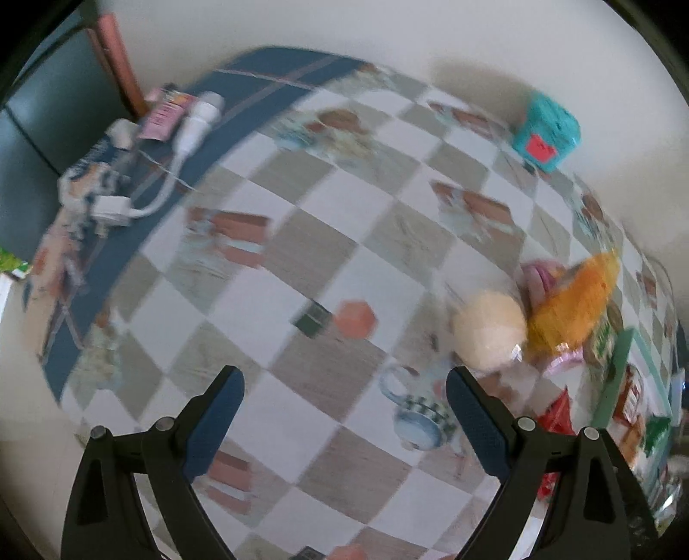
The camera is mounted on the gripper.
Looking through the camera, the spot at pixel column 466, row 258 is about 20.7 centimetres away.
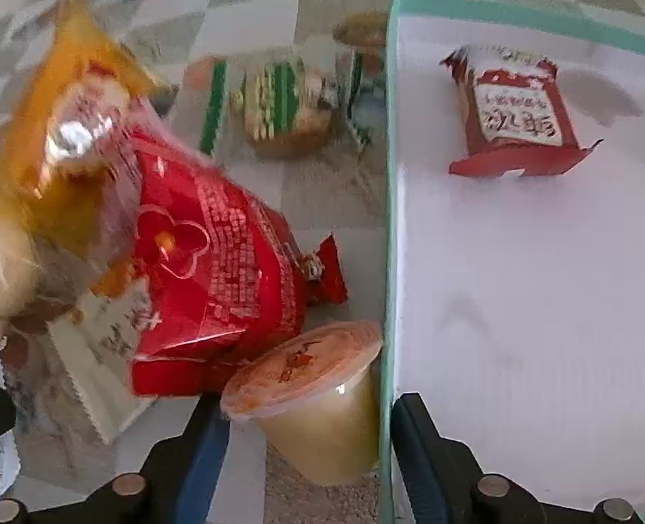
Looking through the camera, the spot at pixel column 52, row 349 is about 17.7 centimetres away.
